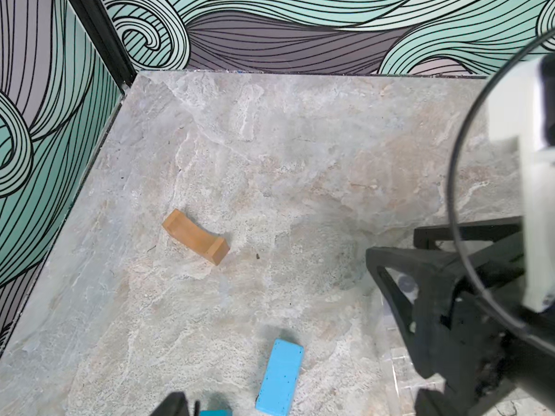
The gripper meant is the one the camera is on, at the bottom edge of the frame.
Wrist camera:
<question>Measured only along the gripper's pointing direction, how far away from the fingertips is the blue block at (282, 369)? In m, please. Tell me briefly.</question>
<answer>Approx. 0.133 metres.</answer>
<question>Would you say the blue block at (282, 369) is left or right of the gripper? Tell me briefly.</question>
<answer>Confirmed: left.</answer>
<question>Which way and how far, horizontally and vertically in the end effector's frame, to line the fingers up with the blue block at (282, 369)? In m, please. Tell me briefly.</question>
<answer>Move 0.018 metres left and 0.142 metres down.</answer>
